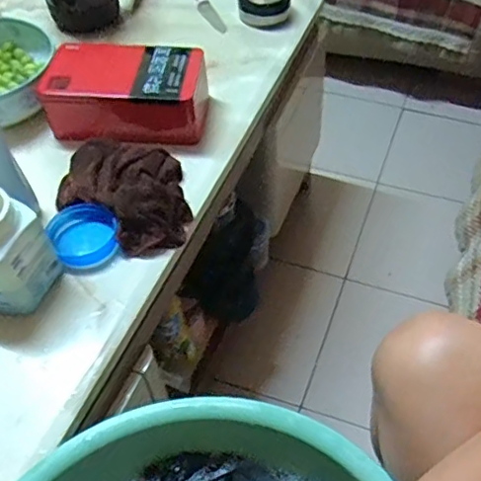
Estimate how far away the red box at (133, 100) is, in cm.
76.8
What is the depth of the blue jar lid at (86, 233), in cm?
65.0
